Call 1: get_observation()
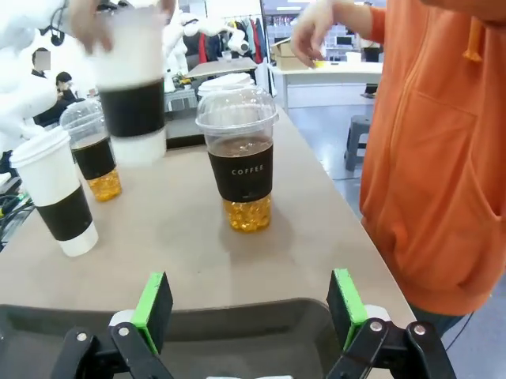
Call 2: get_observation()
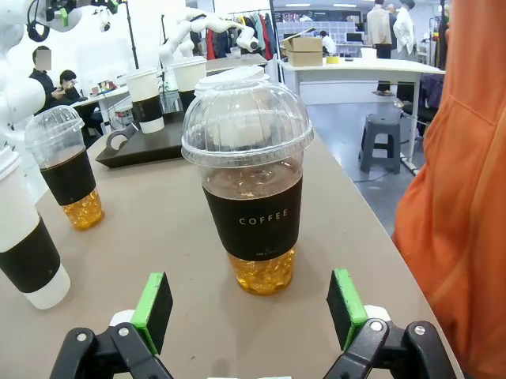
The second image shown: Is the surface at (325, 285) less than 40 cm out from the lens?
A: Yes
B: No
A

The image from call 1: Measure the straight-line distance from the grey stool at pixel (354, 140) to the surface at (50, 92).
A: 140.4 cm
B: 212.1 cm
B

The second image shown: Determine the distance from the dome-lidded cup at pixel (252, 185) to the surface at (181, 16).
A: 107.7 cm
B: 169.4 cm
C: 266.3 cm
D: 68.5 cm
C

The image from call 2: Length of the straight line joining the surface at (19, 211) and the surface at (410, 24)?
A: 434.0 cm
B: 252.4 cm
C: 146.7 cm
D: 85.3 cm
A

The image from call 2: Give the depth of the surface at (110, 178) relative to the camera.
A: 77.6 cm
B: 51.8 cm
B

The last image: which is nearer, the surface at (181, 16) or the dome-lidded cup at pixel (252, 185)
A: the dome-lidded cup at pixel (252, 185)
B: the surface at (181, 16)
A

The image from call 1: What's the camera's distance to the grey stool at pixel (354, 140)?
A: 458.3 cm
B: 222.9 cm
B

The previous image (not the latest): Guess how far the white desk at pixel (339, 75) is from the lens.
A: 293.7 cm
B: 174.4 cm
B

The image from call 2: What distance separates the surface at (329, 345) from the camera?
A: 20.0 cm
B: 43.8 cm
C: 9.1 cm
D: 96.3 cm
A

